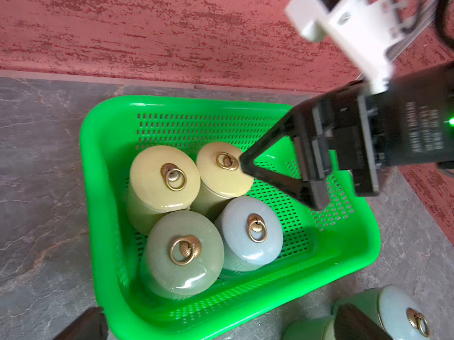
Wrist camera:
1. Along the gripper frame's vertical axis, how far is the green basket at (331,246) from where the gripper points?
6.8 inches down.
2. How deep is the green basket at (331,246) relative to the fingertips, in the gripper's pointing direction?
9.4 inches.
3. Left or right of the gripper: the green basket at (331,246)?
Right.
